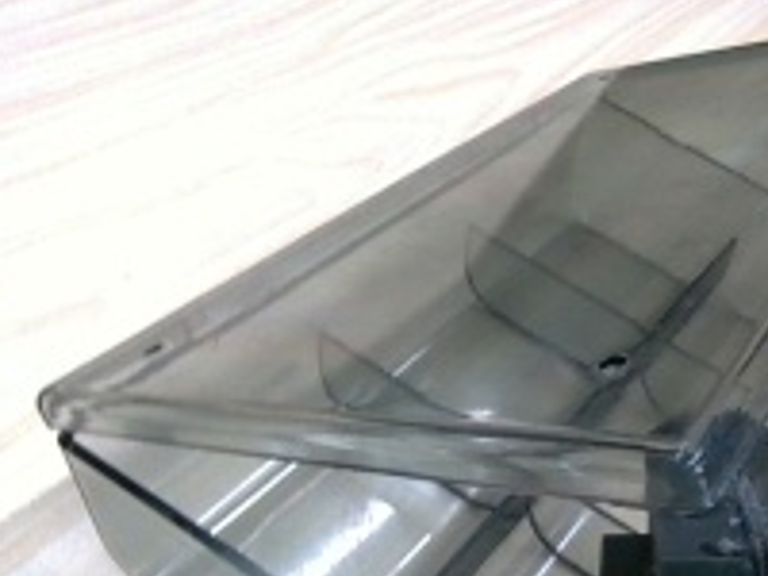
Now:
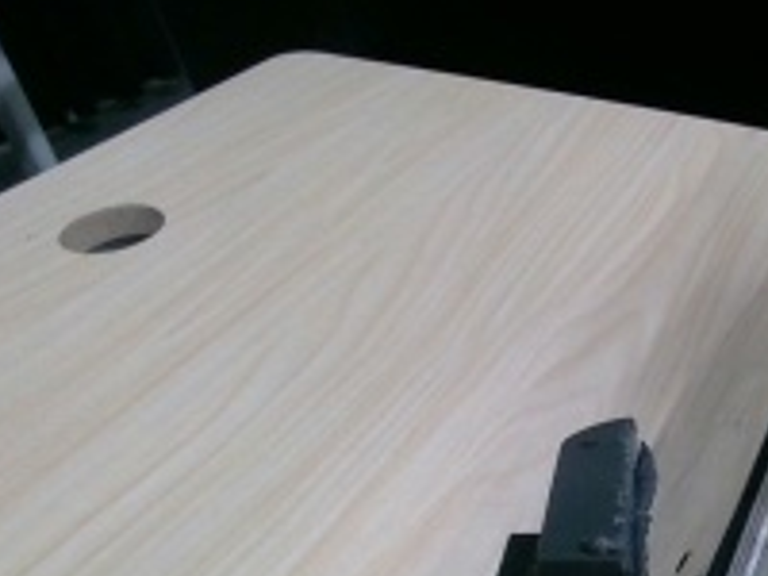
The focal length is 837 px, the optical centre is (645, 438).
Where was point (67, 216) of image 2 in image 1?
out of view
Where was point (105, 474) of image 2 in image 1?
out of view
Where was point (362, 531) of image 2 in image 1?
[118, 168]
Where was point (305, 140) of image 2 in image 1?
out of view
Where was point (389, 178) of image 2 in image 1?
out of view
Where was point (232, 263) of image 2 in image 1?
out of view
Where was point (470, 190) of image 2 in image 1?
out of view
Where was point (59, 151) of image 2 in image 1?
out of view
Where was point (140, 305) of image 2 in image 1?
out of view
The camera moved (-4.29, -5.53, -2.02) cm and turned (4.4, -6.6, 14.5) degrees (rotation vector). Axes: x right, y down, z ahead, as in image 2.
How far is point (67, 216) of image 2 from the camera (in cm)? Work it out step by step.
Same point in image 1: out of view, so can't triangulate
Depth ≈ 43.8 cm
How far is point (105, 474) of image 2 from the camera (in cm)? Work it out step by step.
Same point in image 1: out of view, so can't triangulate
Depth ≈ 30.6 cm
